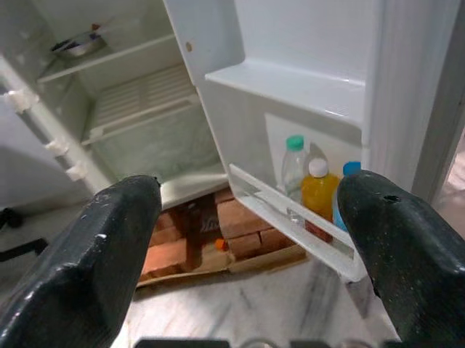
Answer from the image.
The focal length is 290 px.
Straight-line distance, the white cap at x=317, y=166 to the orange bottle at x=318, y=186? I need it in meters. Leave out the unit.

0.034

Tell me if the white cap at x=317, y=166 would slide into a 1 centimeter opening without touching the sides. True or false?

False

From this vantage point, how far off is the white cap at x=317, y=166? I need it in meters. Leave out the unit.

0.472

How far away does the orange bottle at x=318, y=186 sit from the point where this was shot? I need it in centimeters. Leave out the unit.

47.9

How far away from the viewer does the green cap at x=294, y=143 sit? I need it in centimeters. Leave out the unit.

48.9

